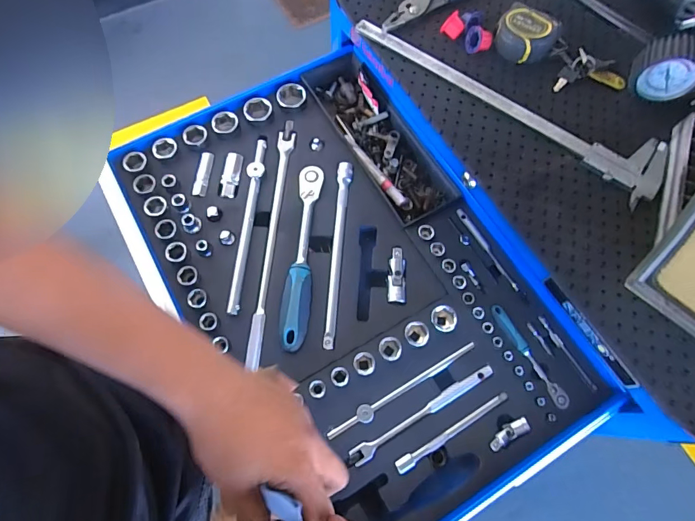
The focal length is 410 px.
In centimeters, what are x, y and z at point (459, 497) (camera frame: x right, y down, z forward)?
(11.7, 24.8, 43.3)

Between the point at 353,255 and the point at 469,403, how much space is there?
0.717 ft

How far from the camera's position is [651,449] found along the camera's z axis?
49.82 inches

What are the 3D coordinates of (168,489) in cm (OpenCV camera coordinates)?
(-18.0, 23.0, 41.6)

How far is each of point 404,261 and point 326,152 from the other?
19.0 cm

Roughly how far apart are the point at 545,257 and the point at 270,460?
1.098ft

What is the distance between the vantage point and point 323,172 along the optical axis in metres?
0.559

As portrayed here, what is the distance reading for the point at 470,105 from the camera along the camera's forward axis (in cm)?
50.1

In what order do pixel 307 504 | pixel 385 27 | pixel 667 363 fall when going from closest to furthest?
1. pixel 307 504
2. pixel 667 363
3. pixel 385 27

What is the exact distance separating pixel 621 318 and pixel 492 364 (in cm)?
13.9

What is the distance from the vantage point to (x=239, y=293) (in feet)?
1.640

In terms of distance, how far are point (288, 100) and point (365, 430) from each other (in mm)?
469

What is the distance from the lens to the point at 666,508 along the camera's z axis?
118.7 centimetres

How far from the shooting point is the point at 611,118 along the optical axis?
0.496 meters

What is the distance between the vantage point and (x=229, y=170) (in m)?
0.559

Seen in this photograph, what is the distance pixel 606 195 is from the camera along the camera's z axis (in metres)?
0.460

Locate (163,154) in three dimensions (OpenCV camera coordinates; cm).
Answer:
(-25.0, -14.5, 56.4)

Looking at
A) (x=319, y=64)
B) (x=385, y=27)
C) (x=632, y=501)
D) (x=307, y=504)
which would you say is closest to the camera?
(x=307, y=504)

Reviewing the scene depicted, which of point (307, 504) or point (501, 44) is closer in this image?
point (307, 504)

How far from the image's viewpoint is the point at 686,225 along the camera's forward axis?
0.380 m

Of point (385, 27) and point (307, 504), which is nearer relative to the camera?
point (307, 504)

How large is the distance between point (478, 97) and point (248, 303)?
0.374 metres
